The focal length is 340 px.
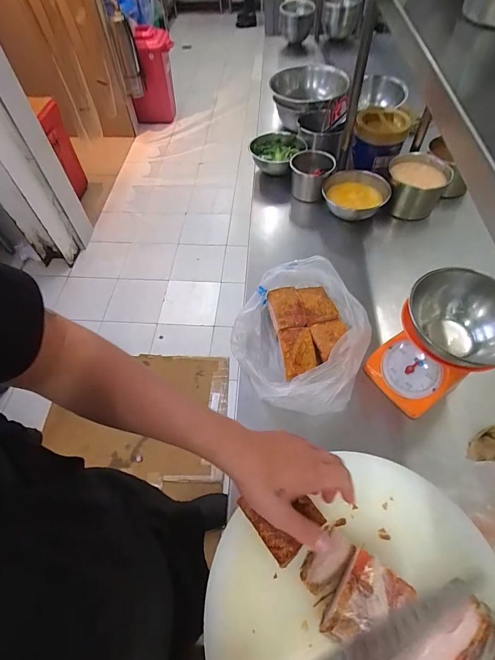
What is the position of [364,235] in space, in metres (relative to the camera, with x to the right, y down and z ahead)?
(0.309, -0.248, 0.906)

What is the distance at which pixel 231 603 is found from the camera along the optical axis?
408 mm

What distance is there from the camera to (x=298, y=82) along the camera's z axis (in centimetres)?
115.3

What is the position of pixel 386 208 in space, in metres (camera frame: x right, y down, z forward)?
(0.370, -0.324, 0.920)

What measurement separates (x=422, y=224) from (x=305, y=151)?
15.28 inches

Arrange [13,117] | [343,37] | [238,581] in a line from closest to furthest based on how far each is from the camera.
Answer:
[238,581] < [343,37] < [13,117]

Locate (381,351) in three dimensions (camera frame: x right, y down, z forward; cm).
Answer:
(25.5, 4.1, 65.5)

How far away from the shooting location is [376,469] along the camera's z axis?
478 mm

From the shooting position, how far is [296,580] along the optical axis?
41.7 cm

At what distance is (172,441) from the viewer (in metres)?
0.38

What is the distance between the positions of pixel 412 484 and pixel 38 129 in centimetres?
242.4

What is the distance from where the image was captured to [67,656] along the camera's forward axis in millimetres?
227

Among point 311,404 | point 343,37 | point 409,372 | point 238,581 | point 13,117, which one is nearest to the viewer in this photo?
point 238,581

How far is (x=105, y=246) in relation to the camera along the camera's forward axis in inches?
89.54

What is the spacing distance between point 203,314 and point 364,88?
1.23 m

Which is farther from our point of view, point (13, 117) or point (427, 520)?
point (13, 117)

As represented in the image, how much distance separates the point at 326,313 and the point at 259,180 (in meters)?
0.60

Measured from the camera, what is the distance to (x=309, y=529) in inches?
14.19

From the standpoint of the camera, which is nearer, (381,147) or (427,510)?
(427,510)

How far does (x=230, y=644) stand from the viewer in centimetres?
38.5

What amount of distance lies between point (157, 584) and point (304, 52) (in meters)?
2.08

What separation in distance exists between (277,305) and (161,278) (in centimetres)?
149.0
